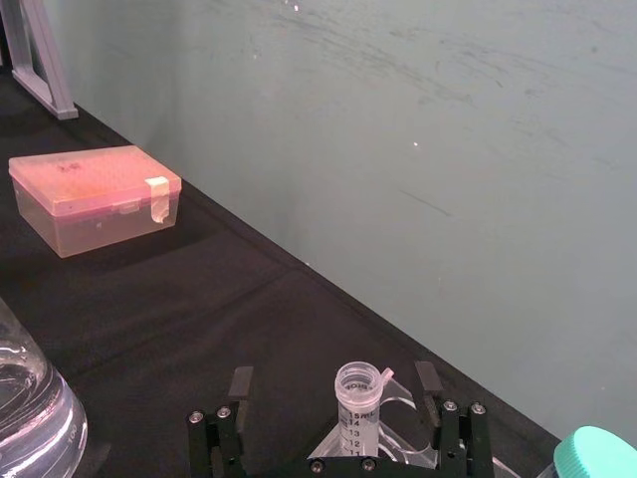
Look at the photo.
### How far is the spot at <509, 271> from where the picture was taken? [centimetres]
63.6cm.

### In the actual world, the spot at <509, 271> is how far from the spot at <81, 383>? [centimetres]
60.5cm.

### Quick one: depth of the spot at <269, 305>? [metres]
0.350m.

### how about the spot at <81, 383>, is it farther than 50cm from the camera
No.

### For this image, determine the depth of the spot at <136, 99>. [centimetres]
110.0cm.

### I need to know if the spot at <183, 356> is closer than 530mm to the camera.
Yes.

